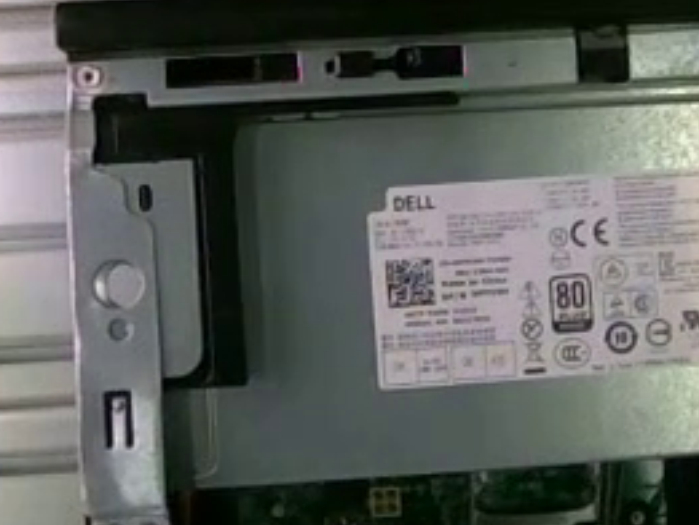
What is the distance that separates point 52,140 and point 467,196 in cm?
19.7

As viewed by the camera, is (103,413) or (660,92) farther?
(660,92)

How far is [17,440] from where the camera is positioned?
376 millimetres

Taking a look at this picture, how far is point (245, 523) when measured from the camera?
0.37 m

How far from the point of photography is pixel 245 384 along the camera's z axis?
215mm

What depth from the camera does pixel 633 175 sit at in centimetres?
23.1

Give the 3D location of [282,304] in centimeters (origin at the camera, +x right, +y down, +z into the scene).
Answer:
(-1.4, 0.8, 22.4)

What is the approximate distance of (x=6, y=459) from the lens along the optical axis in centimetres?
37.7

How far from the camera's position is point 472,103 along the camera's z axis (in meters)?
0.23

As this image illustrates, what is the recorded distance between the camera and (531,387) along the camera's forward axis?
23.2 cm

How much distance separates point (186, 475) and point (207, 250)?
0.05 meters

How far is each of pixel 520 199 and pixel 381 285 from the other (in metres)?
0.04

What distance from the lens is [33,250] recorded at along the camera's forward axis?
0.37 meters

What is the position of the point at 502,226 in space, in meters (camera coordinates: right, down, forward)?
(0.032, -0.008, 0.229)

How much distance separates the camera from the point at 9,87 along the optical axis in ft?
1.21

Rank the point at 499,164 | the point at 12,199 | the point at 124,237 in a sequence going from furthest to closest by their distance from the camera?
1. the point at 12,199
2. the point at 499,164
3. the point at 124,237

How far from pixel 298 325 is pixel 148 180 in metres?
0.04

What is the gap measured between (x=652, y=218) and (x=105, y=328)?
117 millimetres

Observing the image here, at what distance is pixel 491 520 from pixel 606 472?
0.04 metres

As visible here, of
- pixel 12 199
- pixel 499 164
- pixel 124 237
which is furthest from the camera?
pixel 12 199

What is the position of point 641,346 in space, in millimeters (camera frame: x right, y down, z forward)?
(62, 18, 234)
